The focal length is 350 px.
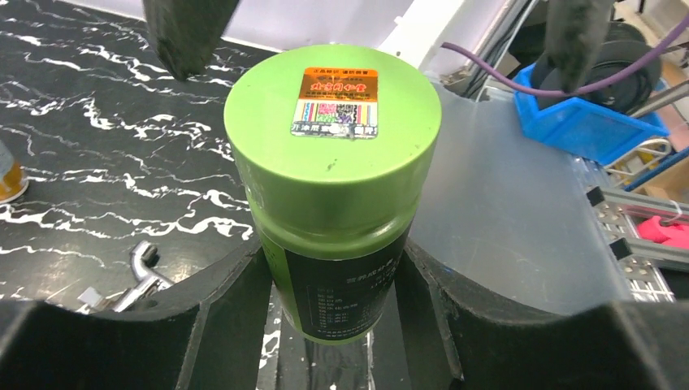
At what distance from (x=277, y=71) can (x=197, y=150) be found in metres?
0.432

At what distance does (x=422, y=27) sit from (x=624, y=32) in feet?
1.636

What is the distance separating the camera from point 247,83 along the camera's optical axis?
0.082 m

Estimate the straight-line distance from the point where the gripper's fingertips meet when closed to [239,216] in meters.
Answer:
0.315

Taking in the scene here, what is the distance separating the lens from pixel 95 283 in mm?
354

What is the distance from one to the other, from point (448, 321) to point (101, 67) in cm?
61.8

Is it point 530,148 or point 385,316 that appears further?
point 530,148

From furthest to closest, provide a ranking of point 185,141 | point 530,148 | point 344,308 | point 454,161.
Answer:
point 530,148
point 454,161
point 185,141
point 344,308

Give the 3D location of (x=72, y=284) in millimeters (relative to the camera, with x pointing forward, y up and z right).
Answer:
(348, -87, -266)

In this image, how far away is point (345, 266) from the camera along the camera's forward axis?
8.9 cm

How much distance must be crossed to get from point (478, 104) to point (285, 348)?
615mm

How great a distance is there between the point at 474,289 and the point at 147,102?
540 millimetres

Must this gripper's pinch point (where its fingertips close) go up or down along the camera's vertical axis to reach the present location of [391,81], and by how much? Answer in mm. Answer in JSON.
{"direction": "up", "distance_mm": 45}

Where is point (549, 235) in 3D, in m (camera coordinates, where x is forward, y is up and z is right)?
(0.569, -0.060, 0.346)

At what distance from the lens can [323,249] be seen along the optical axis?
0.082 m

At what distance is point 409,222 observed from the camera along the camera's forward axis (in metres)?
0.090

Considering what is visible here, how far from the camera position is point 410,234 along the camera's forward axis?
0.495 m

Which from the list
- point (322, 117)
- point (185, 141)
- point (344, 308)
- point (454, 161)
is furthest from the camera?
point (454, 161)

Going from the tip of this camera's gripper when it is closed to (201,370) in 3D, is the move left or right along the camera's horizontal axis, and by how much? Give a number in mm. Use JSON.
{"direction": "left", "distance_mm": 25}

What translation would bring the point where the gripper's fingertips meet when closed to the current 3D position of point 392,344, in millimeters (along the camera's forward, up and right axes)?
(250, -149, 64)

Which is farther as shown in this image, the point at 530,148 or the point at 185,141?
the point at 530,148

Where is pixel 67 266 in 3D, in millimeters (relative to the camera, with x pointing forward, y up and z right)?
(356, -69, -278)

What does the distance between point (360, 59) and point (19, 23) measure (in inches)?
26.97

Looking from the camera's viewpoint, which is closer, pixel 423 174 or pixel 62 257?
pixel 423 174

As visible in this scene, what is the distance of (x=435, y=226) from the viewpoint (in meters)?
0.515

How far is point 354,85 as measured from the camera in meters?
0.082

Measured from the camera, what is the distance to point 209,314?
0.241 feet
